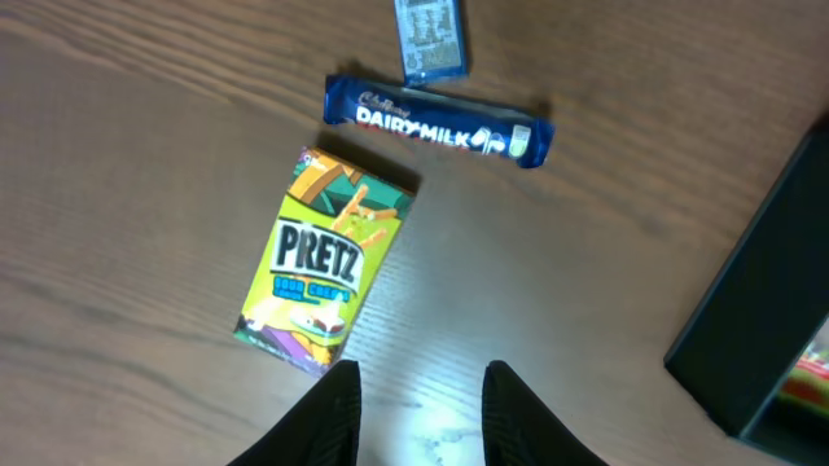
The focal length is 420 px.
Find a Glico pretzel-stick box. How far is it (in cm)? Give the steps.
Location: (343, 209)
Edge pixels: (273, 354), (361, 170)
Size in the image = √((361 - 273)² + (354 - 170)²) = 204 px
Real size ≈ 14.6 cm
Distance = focal length × real size / size in the image = 420 × 14.6 / 204 = 30.1 cm
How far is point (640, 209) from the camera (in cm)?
28.7
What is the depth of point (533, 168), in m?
0.287
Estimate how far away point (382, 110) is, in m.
0.263
